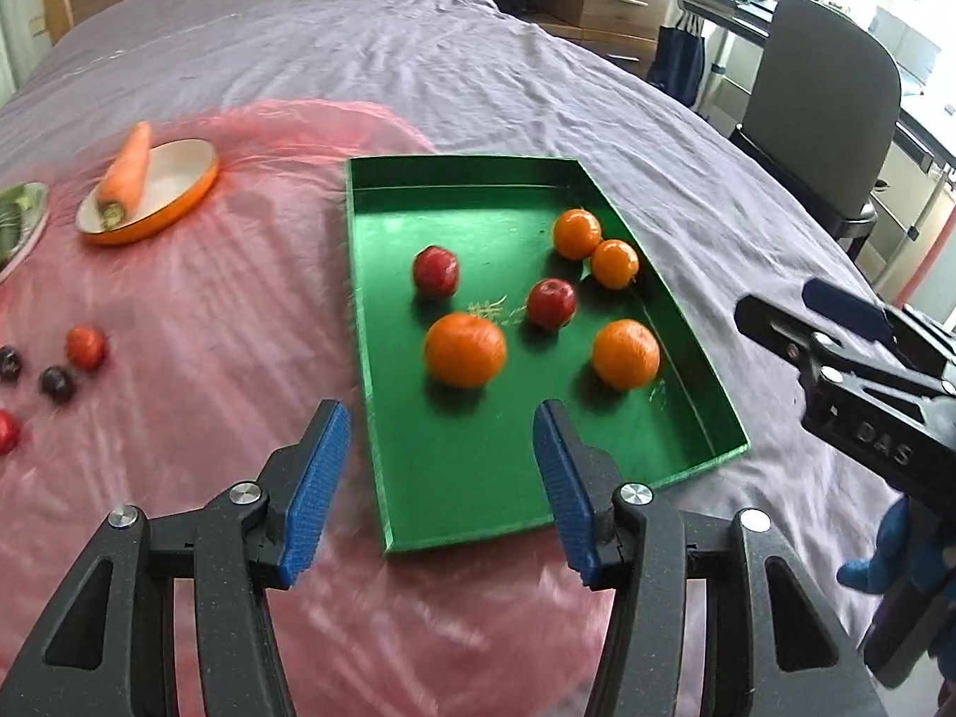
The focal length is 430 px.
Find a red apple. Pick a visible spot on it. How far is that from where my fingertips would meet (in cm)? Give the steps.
Where the fingertips would meet: at (435, 410), depth ~ 13.1 cm
Red apple: at (549, 304), depth ~ 27.0 cm
Forward = object depth - fingertip depth = 27.0 - 13.1 = 13.9 cm
Right of the fingertips ~ 7.3 cm
Down from the fingertips ~ -3.1 cm
Distance = sqrt(forward**2 + right**2 + down**2) = sqrt(13.9**2 + 7.3**2 + (-3.1)**2) = 16.0 cm
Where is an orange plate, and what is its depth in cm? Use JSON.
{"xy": [182, 167], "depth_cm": 39.1}
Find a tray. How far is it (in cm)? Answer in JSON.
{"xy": [456, 473], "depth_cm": 21.7}
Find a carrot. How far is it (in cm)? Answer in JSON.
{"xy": [119, 190], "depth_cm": 31.8}
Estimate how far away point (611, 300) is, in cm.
31.0
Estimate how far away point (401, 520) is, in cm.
19.8
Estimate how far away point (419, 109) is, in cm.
50.0
